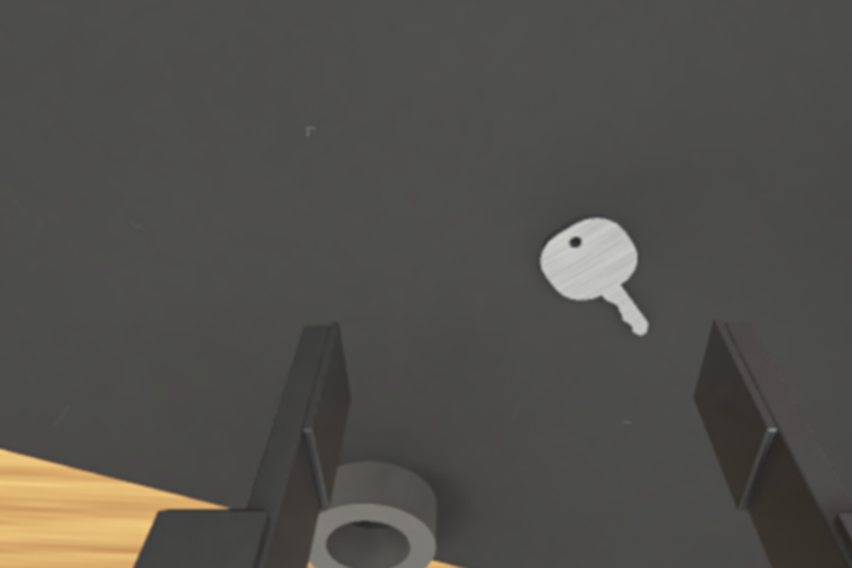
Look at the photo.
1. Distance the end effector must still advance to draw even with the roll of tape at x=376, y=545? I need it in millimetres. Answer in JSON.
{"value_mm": 57}
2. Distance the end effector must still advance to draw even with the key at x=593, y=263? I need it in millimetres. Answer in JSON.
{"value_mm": 67}
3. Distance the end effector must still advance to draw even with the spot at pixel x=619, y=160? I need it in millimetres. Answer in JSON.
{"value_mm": 71}
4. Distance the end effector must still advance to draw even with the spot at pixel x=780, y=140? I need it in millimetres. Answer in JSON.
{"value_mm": 72}
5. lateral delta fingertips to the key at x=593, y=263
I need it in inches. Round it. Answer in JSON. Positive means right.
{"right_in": 1}
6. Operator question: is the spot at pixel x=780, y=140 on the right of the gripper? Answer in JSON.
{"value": true}
